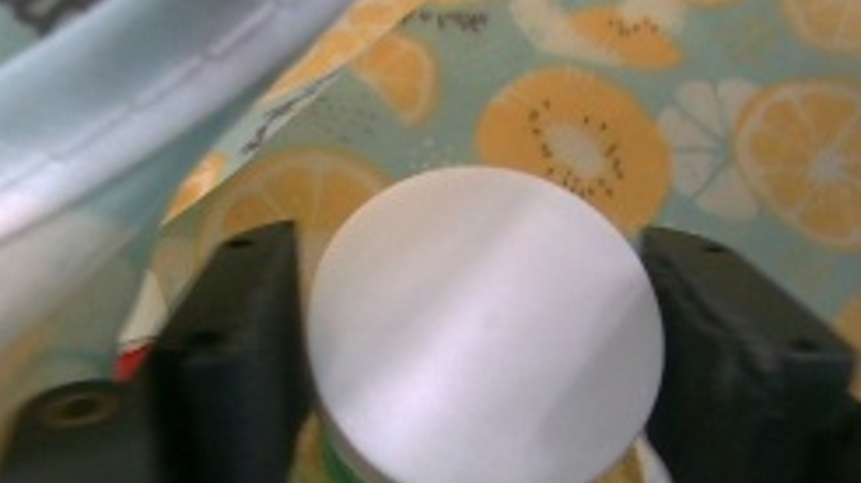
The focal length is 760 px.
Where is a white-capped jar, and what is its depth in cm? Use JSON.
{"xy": [481, 348], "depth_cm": 7.7}
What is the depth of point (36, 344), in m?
0.084
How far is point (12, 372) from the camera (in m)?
0.084
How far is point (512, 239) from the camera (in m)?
0.081
